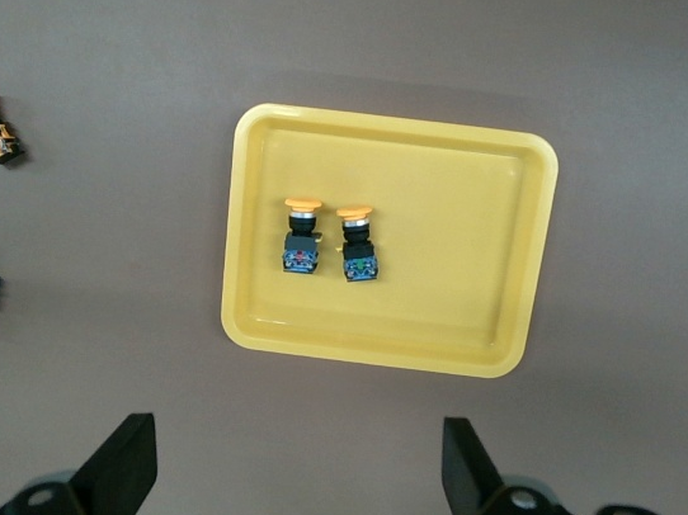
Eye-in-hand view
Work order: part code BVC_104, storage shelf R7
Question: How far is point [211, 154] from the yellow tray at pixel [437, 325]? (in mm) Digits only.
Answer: 314

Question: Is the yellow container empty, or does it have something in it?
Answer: It has something in it

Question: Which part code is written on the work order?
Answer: BVC_104

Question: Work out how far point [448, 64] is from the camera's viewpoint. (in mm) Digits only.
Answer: 504

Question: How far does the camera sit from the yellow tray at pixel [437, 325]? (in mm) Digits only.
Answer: 558

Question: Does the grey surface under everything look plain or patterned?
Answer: Plain

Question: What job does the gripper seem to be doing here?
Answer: It seems to be sorting or moving small parts with orange caps into or out of a tray.

